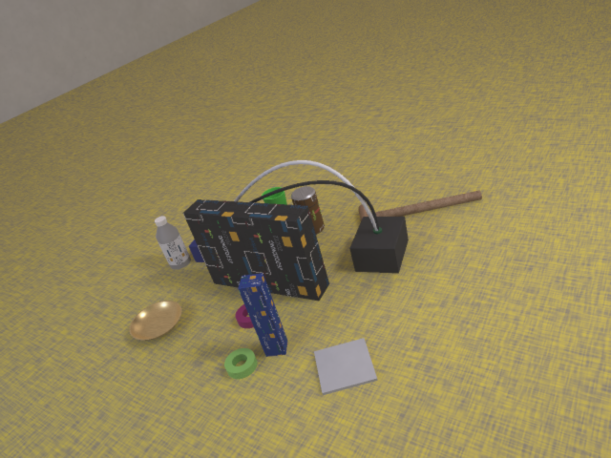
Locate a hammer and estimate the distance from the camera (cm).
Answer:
(425, 205), 128.7 cm

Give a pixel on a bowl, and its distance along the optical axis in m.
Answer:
(156,321), 1.186 m

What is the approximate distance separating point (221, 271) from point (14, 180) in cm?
162.0

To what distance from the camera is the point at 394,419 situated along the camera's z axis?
2.706 feet

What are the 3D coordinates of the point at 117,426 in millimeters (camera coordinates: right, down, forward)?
(-363, 383, 952)

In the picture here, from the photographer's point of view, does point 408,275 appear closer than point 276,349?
No

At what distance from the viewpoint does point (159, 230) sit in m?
1.30

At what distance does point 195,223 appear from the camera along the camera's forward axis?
1145 millimetres

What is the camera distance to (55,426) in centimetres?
99.1

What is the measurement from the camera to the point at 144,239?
153.8 cm

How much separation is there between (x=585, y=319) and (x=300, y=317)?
556mm

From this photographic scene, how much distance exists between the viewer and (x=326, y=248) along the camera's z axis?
1.27 metres

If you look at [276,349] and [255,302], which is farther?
[276,349]

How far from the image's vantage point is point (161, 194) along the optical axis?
1.79 m

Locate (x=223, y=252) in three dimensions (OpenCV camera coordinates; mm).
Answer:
(-193, 55, 1161)

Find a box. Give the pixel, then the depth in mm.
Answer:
[260,245], 1087 mm

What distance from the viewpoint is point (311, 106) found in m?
2.18

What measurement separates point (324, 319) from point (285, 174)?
0.74 m

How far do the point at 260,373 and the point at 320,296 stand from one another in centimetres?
22.8

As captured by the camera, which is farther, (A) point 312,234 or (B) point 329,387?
(A) point 312,234
